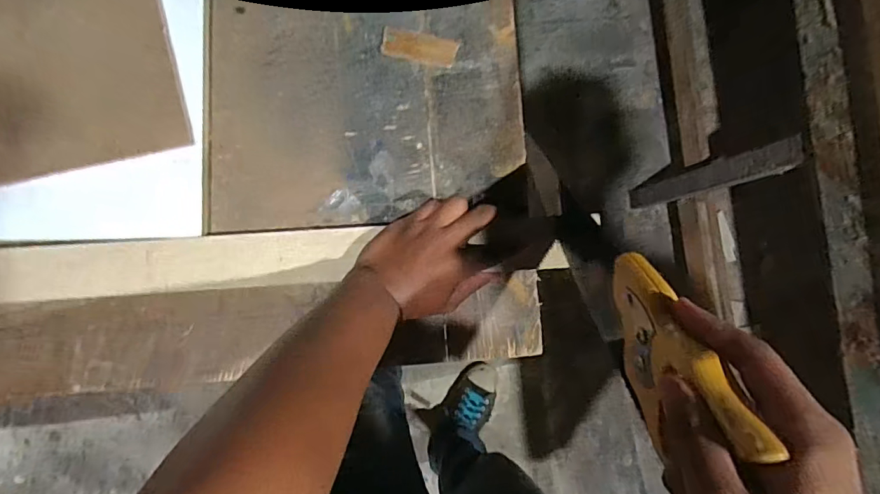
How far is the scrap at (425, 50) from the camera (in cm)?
47.3
